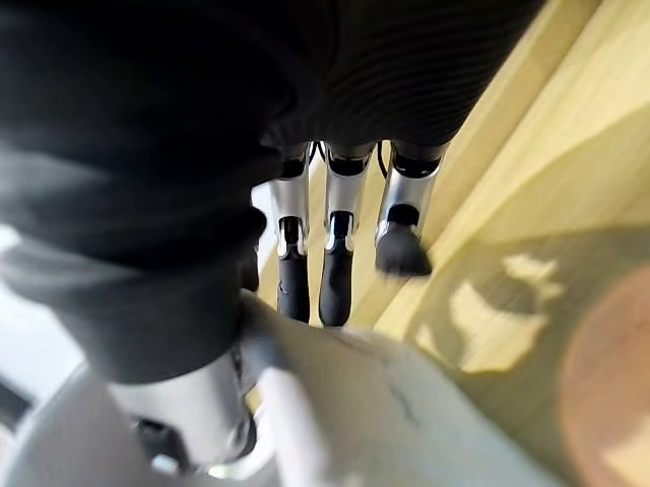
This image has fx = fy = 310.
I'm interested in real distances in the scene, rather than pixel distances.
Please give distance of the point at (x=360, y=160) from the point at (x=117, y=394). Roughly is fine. Roughly 4 in.
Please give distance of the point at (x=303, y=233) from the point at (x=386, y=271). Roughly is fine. Roughly 2 in.
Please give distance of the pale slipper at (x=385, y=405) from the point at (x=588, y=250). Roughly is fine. Roughly 4 in.
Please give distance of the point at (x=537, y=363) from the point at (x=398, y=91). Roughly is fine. Roughly 3 in.
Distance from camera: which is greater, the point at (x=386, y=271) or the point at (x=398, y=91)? The point at (x=386, y=271) is the farther one.
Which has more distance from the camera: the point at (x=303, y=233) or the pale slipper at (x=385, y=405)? The point at (x=303, y=233) is more distant.
